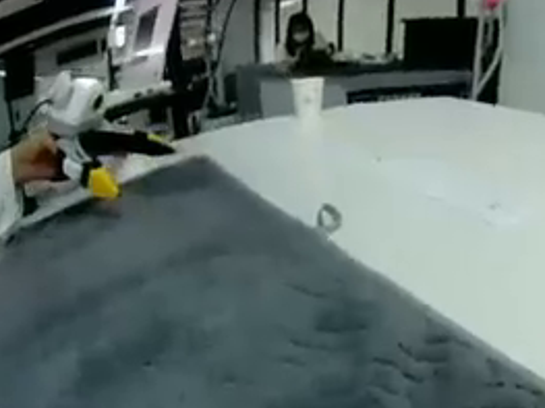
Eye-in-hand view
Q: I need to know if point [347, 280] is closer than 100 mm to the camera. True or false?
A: False
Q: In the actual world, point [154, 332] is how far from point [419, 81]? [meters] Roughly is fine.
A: Close to 2.59 m.
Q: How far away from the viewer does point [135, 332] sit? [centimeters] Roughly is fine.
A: Somewhere near 27 cm.
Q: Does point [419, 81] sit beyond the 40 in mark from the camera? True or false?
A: True
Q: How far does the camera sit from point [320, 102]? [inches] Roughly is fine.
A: About 38 in.
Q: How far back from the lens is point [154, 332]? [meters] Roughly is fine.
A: That's 0.26 m.
